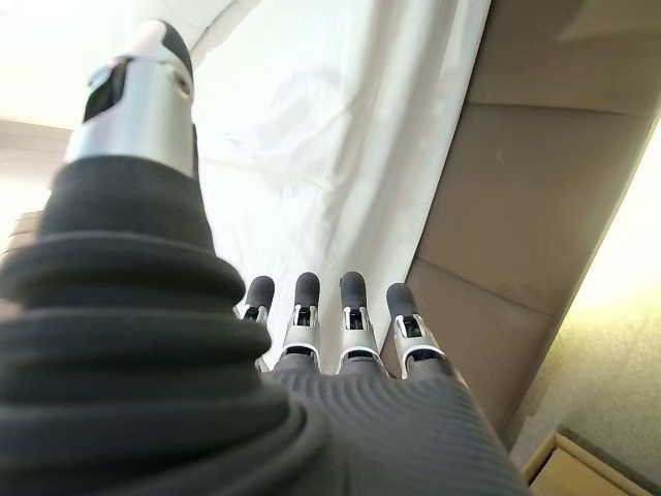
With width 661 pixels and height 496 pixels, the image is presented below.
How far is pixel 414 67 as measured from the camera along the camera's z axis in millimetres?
375

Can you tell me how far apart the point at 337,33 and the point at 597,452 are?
0.659 metres

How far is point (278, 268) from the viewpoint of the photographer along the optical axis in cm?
45.0

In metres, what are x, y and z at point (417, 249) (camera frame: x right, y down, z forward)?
(0.157, 0.029, 0.464)

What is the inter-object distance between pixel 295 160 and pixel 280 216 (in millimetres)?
80

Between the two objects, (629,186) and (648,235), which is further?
(648,235)

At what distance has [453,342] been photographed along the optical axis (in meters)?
0.430

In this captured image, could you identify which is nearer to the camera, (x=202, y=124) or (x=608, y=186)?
(x=608, y=186)

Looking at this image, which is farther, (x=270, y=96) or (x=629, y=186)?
(x=270, y=96)

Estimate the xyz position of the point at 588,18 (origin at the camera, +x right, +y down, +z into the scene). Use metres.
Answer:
(0.279, -0.211, 0.329)

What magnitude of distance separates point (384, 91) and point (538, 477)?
51.8cm

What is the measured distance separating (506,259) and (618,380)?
26.4cm

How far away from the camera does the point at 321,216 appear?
0.396m

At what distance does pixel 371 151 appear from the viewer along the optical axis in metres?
0.388

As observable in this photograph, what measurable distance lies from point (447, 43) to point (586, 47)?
0.131 meters

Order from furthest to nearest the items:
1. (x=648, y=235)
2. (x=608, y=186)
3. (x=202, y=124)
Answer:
(x=202, y=124) > (x=648, y=235) > (x=608, y=186)

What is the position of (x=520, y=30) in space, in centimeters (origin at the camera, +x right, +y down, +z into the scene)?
(23.7, -22.2, 37.1)

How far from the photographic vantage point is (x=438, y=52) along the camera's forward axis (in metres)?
0.381

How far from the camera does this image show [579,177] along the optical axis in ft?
1.109

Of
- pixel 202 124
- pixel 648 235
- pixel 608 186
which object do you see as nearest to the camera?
pixel 608 186

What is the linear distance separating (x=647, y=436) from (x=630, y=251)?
0.788 feet

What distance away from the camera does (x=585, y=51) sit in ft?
1.091

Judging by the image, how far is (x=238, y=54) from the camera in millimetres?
535
